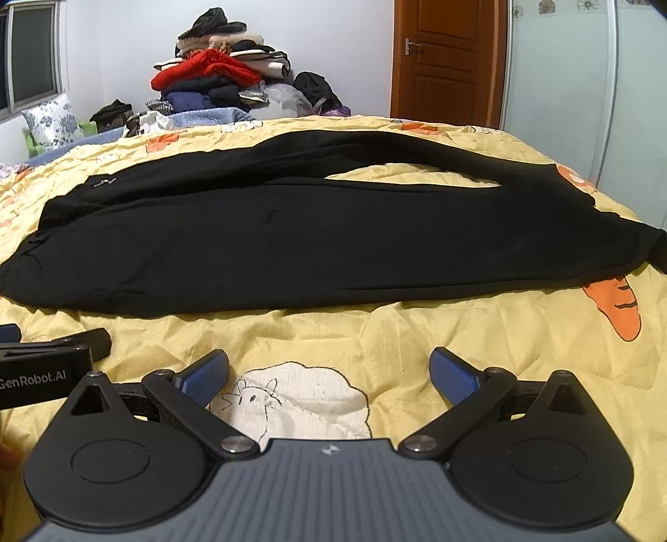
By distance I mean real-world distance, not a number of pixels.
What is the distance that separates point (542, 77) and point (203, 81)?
1.766 m

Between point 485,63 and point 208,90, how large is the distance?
2165mm

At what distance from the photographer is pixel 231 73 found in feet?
5.122

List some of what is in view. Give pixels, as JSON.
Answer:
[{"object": "crumpled yellow quilt", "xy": [375, 333]}, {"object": "white sheep", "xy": [291, 400]}]

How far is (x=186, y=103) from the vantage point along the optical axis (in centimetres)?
150.2

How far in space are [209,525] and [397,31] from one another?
8.961ft

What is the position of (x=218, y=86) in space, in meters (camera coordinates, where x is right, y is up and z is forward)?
(-0.681, 1.175, 1.541)

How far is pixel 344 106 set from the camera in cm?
209.4

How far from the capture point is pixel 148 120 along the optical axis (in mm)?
836

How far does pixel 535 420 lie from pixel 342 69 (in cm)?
262.9

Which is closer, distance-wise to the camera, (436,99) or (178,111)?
(178,111)

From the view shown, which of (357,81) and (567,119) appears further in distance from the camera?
(357,81)

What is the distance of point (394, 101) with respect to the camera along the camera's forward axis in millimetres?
2190

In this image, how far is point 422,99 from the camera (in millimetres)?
2155

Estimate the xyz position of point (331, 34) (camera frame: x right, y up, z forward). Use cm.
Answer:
(0.4, 192.1, 188.5)

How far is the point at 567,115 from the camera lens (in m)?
0.694

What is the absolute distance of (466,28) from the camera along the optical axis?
5.682 ft

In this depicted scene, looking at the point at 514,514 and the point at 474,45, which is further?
the point at 474,45
